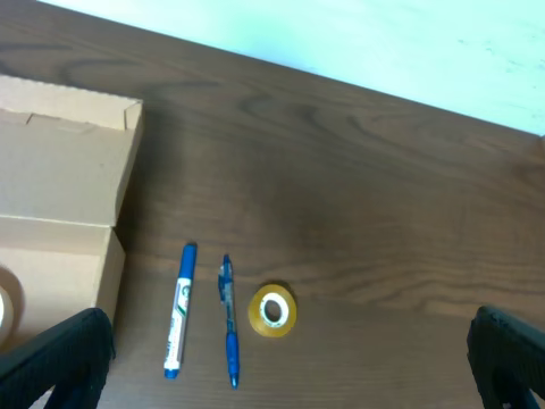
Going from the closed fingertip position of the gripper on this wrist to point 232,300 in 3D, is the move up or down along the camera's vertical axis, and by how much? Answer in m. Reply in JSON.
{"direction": "down", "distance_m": 0.077}

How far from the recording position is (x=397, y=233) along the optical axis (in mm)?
515

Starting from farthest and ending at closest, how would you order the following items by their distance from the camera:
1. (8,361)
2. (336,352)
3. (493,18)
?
(493,18)
(336,352)
(8,361)

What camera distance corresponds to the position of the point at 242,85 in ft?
1.803

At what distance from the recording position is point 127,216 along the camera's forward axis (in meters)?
0.441

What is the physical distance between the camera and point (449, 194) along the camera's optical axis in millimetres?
562

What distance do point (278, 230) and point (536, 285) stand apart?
40.5cm

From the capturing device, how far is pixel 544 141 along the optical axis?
0.658 m

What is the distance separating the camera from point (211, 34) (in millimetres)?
545

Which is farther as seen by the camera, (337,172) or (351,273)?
(337,172)

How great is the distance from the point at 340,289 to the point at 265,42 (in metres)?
0.372

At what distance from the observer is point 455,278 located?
510 millimetres

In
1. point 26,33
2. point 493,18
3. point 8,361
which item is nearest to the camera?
point 8,361

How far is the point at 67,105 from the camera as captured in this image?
0.392 meters

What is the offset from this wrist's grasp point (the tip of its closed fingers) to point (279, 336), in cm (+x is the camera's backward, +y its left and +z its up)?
(-32.6, -0.5, -11.7)

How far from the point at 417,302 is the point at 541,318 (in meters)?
0.205

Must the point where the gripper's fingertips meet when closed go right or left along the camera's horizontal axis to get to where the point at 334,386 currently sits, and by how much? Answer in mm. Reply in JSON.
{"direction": "right", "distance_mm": 68}

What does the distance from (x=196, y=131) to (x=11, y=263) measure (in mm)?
259

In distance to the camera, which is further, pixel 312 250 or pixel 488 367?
pixel 312 250

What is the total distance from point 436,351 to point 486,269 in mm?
153

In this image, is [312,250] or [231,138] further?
[231,138]

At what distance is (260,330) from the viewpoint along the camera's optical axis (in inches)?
16.50

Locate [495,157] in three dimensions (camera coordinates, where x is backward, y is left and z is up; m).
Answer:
(-0.616, -0.385, 0.081)

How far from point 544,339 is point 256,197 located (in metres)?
0.425

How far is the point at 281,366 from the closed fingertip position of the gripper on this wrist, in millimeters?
353

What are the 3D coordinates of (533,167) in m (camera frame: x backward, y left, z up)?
(-0.628, -0.462, 0.065)

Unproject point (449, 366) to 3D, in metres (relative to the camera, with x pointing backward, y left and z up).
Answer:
(-0.460, -0.226, -0.207)
